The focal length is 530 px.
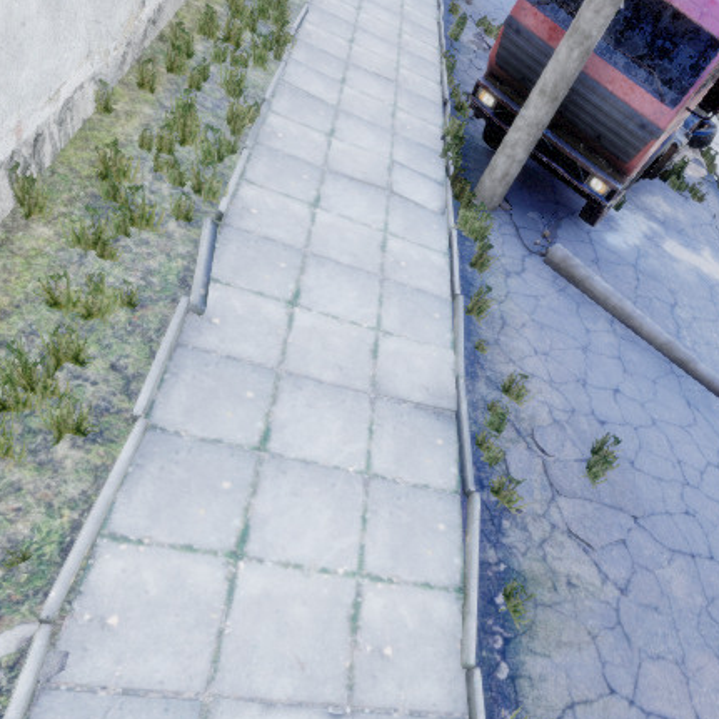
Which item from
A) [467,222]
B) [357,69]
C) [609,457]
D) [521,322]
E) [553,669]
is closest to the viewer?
[553,669]

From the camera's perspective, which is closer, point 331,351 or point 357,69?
point 331,351

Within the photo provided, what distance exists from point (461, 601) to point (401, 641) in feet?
2.27

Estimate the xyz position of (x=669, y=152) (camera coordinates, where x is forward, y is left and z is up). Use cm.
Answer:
(1069, -630, 414)

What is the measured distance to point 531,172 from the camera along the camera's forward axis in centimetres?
1093

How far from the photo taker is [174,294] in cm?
581

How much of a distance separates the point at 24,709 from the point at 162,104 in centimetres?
728

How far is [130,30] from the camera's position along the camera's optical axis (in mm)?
8010

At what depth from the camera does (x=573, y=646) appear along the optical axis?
14.7ft

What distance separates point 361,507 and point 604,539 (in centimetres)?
272

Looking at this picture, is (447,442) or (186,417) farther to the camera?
(447,442)

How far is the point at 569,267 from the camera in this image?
848cm

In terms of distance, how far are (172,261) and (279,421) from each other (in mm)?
2223

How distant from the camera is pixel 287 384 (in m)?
5.49

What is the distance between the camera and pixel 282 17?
10889 millimetres

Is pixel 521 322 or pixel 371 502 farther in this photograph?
pixel 521 322

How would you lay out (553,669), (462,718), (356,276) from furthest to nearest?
(356,276) > (553,669) > (462,718)

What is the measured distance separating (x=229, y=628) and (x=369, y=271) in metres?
4.64

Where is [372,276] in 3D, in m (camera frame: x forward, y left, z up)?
(7.08, -0.21, 1.04)

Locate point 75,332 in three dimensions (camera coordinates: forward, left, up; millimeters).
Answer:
(4917, 2376, 188)

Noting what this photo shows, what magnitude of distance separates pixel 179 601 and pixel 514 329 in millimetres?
5380

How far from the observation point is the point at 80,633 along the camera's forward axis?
141 inches

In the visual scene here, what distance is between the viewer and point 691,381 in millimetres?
8033
